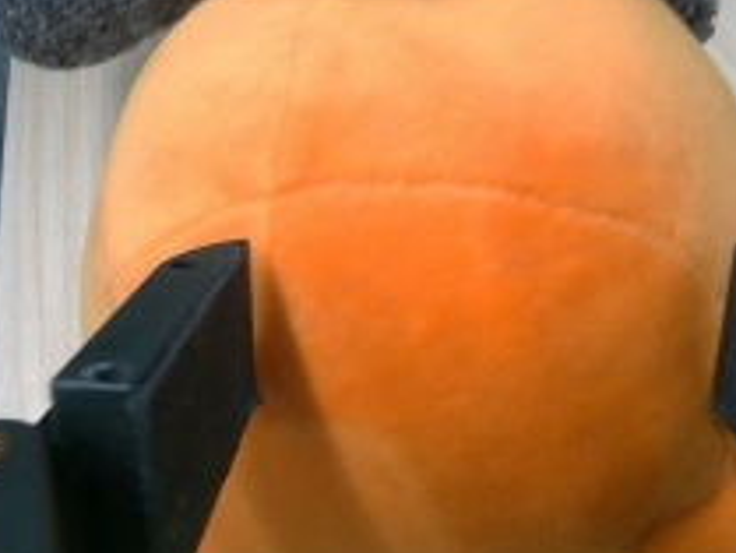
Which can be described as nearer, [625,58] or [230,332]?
[230,332]

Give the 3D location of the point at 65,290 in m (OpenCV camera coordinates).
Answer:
(-0.081, 0.004, 0.212)

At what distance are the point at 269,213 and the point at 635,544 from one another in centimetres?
6.8

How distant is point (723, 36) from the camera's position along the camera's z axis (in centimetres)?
23.6

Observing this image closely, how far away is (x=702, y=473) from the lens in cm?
10.3

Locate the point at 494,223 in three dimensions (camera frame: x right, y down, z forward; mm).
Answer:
(15, -6, 92)

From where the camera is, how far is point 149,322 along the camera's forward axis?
0.077 m

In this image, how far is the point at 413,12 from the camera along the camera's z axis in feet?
0.401

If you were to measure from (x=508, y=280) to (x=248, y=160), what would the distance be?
0.121 feet

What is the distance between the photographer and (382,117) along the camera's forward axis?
96mm

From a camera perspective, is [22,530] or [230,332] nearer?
[22,530]

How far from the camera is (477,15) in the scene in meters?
0.121

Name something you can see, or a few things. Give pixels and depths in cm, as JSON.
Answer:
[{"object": "orange plush toy", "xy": [424, 251], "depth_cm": 9.3}]

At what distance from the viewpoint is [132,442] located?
0.218ft

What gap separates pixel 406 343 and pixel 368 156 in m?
0.024

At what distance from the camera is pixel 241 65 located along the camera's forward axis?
0.108 metres

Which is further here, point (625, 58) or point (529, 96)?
point (625, 58)
